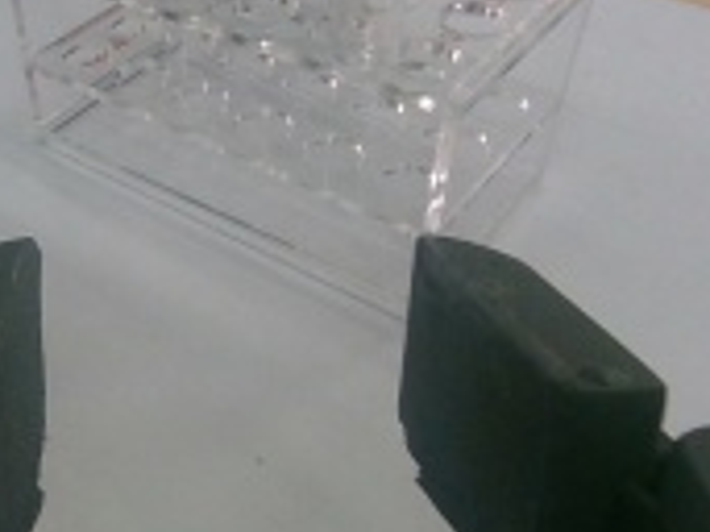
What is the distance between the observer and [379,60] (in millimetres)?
232

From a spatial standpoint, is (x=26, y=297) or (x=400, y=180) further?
(x=400, y=180)

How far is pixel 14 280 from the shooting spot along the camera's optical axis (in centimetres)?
9.2

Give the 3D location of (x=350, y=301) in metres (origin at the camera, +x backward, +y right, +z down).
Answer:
(-0.268, -0.002, 0.010)

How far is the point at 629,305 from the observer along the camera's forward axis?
0.276m

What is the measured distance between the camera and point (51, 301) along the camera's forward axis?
0.256 meters

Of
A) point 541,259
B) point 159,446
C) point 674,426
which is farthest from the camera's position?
point 541,259

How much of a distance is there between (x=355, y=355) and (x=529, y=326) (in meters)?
0.166

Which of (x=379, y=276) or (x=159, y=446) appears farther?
(x=379, y=276)

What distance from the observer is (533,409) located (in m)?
0.082

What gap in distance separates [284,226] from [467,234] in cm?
5.5

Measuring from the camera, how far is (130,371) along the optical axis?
0.787 feet

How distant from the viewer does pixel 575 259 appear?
0.946ft

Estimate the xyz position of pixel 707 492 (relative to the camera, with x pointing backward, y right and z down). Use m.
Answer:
(-0.072, 0.025, 0.017)

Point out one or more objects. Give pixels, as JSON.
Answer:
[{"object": "clear acrylic rack", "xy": [280, 72]}]

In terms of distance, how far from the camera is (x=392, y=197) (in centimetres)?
24.5

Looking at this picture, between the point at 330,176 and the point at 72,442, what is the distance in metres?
0.099

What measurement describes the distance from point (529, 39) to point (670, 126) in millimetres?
122
